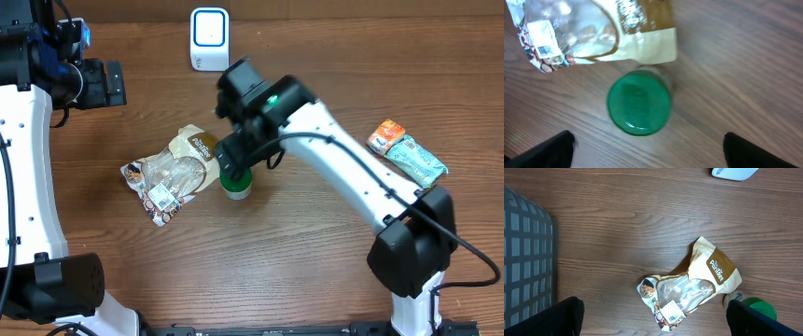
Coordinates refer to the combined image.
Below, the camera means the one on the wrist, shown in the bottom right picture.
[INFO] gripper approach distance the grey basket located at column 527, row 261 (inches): 5.2
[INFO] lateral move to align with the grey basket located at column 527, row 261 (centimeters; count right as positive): -19.6
